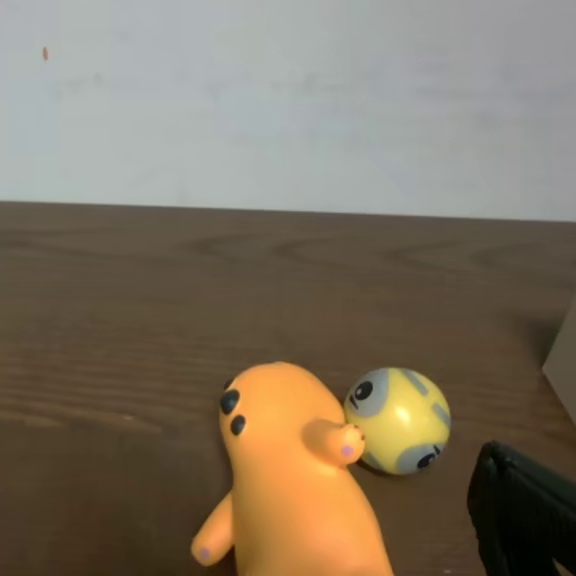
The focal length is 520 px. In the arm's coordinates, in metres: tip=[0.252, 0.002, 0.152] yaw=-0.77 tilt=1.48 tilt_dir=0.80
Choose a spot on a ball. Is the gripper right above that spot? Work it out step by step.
Ball: pixel (399, 420)
Where the gripper would land: below the image
Gap right in the image ≈ 0.100 m
Gap up in the image ≈ 0.131 m
Image right, in the arm's axes = (cos(yaw), sin(yaw)) = (cos(-0.77), sin(-0.77)) = (0.718, -0.696)
Image up, in the arm's axes = (-sin(yaw), cos(yaw)) = (0.696, 0.718)
Move = gap right * image right + gap up * image up = 0.100 * (0.718, -0.696) + 0.131 * (0.696, 0.718) = (0.163, 0.024) m
Target = tip + move = (0.252, 0.002) + (0.163, 0.024) = (0.415, 0.026) m
Distance to move = sqrt(0.163^2 + 0.024^2) = 0.165 m
Lined up (within 0.02 m)? 0.165 >= 0.02, so no
